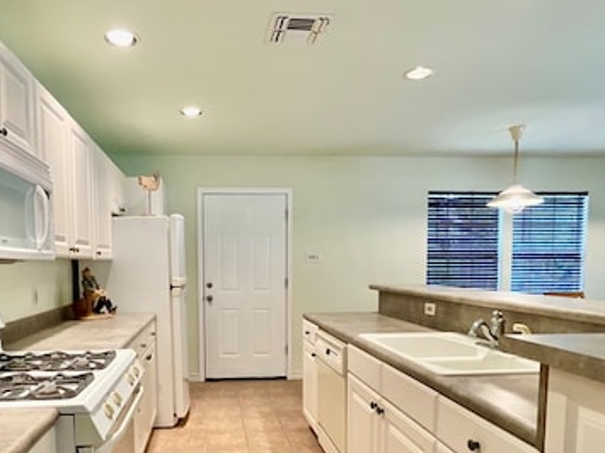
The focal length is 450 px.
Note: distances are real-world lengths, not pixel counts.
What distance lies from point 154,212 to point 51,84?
134 centimetres

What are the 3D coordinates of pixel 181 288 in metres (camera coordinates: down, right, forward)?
(0.52, -1.01, 3.61)

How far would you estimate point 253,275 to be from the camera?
4.82 m

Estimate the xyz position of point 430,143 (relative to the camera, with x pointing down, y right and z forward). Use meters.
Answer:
(-0.75, 1.19, 4.81)

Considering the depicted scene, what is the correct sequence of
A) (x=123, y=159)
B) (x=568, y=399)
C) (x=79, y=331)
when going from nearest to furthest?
(x=568, y=399)
(x=79, y=331)
(x=123, y=159)

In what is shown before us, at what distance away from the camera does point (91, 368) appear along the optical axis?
1.50 meters

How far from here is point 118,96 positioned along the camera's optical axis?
307 centimetres

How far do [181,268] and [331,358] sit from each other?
1.78 meters

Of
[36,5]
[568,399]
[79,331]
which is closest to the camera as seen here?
[568,399]

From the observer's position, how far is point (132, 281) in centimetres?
331

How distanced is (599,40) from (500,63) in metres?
0.45

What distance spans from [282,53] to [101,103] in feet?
4.59

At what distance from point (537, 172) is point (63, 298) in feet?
16.8

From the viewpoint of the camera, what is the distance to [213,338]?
4.68 m

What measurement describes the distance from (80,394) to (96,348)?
82 cm

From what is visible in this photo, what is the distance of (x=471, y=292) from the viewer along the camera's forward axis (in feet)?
8.78

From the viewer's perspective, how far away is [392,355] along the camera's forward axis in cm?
183

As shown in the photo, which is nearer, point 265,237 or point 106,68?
point 106,68

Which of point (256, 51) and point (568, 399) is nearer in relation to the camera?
point (568, 399)

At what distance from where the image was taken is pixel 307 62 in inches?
109

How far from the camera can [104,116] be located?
11.4 ft

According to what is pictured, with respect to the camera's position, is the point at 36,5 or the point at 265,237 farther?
the point at 265,237

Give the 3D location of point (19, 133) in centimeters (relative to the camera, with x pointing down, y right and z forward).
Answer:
(-37, -115, 177)
